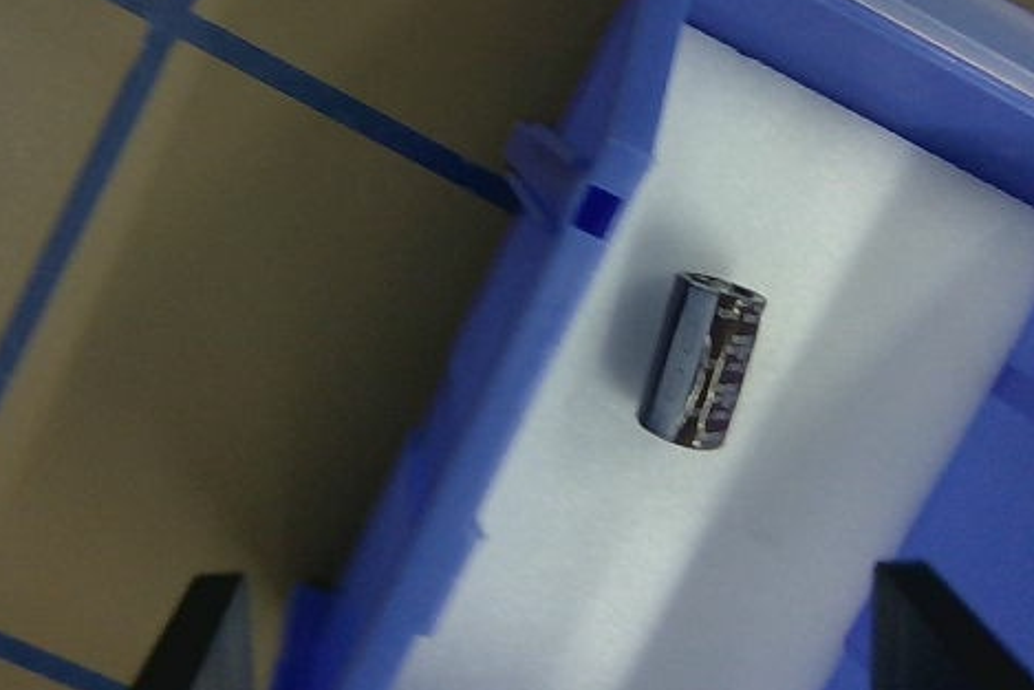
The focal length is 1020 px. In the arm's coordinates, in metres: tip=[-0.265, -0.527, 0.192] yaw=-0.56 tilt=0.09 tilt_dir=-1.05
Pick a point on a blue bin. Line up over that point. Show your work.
Blue bin: at (494, 413)
Spot straight below the gripper: (498, 406)
Gap right in the picture ≈ -0.001 m
Gap up in the picture ≈ -0.002 m
Picture right, in the arm's axes = (cos(yaw), sin(yaw)) = (cos(-0.56), sin(-0.56)) = (0.847, -0.531)
Picture up, in the arm's axes = (-sin(yaw), cos(yaw)) = (0.531, 0.847)
Move = gap right × picture right + gap up × picture up = -0.001 × (0.847, -0.531) + (-0.002) × (0.531, 0.847) = (-0.002, -0.001) m
New position = tip + move = (-0.265, -0.527) + (-0.002, -0.001) = (-0.267, -0.528) m
Distance to move = √((-0.002)² + (-0.001)²) = 0.002 m
Lined up to begin with (within 0.02 m)? 0.002 < 0.02, so yes
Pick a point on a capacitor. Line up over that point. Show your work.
Capacitor: at (704, 360)
Spot straight below the gripper: (498, 406)
Gap right in the picture ≈ 0.079 m
Gap up in the picture ≈ -0.018 m, ignoring height (the point only appears above the landing spot because of the viewpoint)
Picture right, in the arm's axes = (cos(yaw), sin(yaw)) = (cos(-0.56), sin(-0.56)) = (0.847, -0.531)
Picture up, in the arm's axes = (-sin(yaw), cos(yaw)) = (0.531, 0.847)
Move = gap right × picture right + gap up × picture up = 0.079 × (0.847, -0.531) + (-0.018) × (0.531, 0.847) = (0.057, -0.057) m
New position = tip + move = (-0.265, -0.527) + (0.057, -0.057) = (-0.208, -0.584) m
Distance to move = √(0.057² + (-0.057)²) = 0.081 m
Lined up to begin with (within 0.02 m)? 0.081 ≥ 0.02, so no
